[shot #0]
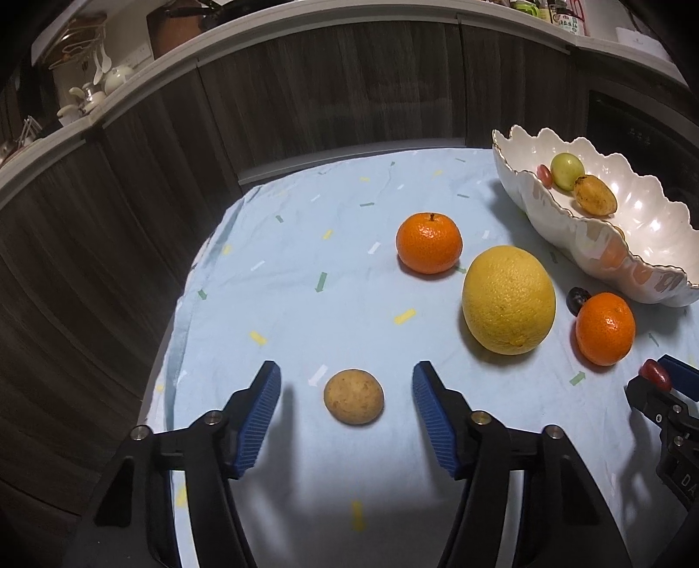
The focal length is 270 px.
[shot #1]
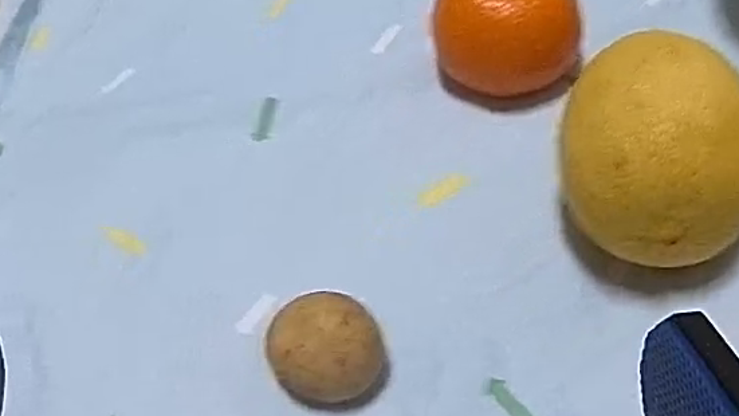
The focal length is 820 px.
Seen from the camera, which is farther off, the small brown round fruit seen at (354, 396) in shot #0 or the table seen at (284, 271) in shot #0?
the table

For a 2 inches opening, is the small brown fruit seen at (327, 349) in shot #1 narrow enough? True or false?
true

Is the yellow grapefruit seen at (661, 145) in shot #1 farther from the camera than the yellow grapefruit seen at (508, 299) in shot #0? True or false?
true

